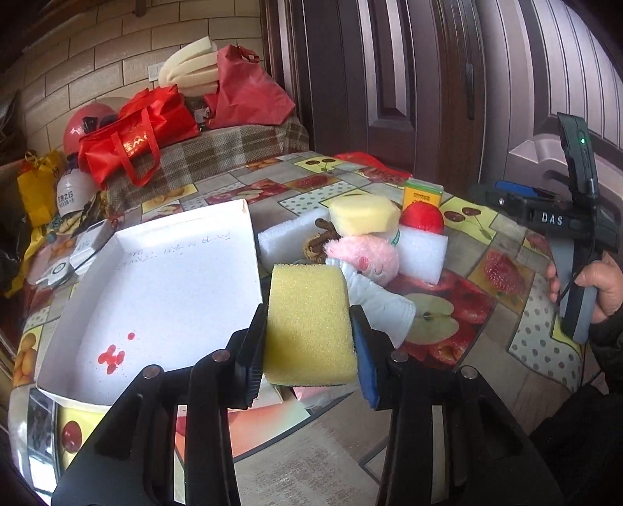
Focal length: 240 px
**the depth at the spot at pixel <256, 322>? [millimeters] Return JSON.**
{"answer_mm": 100}

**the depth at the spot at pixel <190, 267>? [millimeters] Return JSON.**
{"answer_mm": 289}

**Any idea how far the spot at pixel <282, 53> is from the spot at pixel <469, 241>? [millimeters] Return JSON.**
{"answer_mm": 980}

